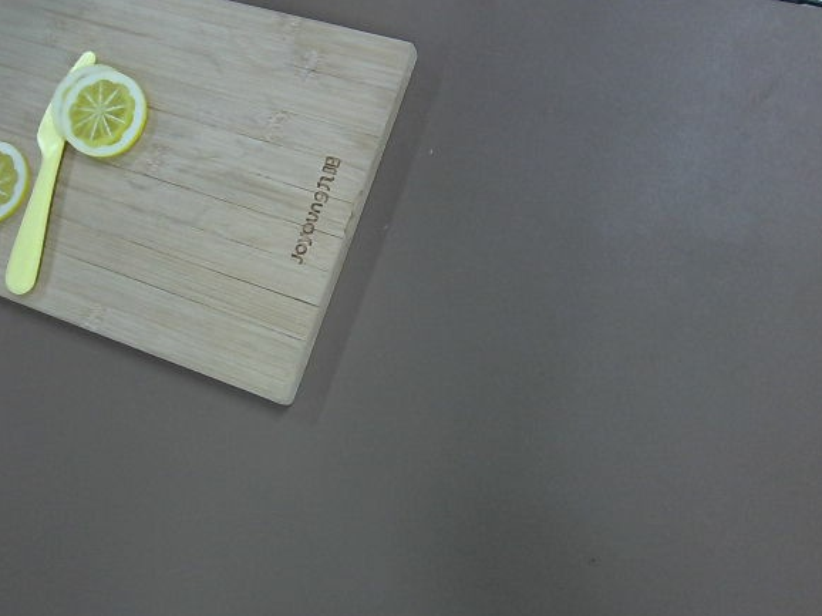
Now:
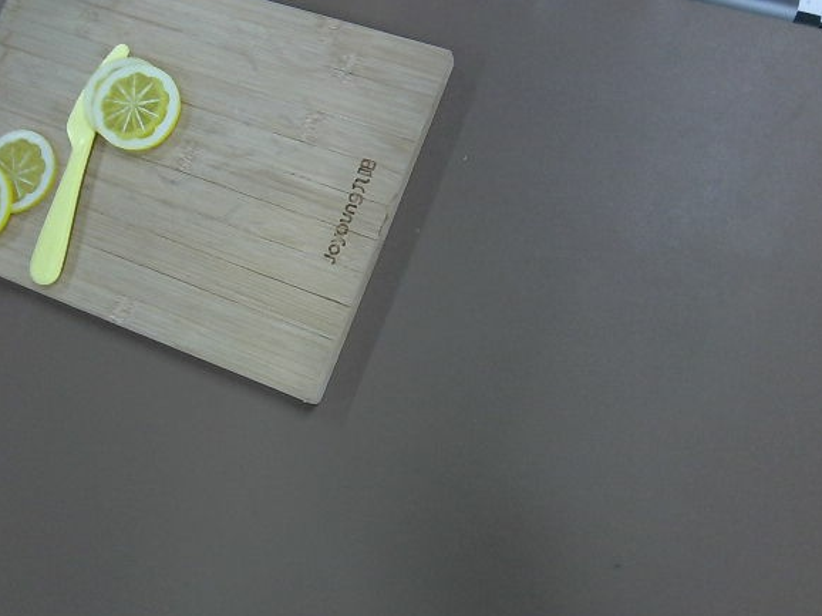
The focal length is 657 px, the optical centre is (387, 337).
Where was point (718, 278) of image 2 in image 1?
[690, 264]
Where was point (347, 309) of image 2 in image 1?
[316, 309]
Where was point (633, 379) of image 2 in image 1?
[605, 370]
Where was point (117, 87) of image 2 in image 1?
[84, 95]
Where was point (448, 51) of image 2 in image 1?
[410, 44]
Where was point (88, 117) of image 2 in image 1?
[57, 126]
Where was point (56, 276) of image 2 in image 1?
[31, 285]
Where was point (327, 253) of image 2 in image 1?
[294, 253]
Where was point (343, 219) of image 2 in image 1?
[309, 218]
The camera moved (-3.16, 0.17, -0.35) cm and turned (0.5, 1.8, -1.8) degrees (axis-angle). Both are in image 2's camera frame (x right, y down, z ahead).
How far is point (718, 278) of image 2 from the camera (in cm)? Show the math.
Same point in image 1: (690, 264)
Lens distortion: small
Without the rotation = (690, 264) rotated by (-0.5, -1.8, 1.8) degrees = (667, 280)
Shift in x = 667 − 718 = -51 px
Pixels from centre = 667 − 387 = 280 px
Depth = (focal length × move right − pixels from centre × move ahead) / shift = (657 × (-3.16) − 280 × (-0.35)) / (-51) = (-2076.12 − (-98)) / (-51) = -1978.12 / (-51) = 38.8 cm
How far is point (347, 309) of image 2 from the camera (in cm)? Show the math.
Same point in image 1: (316, 309)
Lens distortion: small
Without the rotation = (316, 309) rotated by (-0.5, -1.8, 1.8) degrees = (296, 312)
Shift in x = 296 − 347 = -51 px
Pixels from centre = 296 − 387 = -91 px
Depth = (focal length × move right − pixels from centre × move ahead) / shift = (657 × (-3.16) − (-91) × (-0.35)) / (-51) = (-2076.12 − 31.85) / (-51) = -2107.97 / (-51) = 41.3 cm
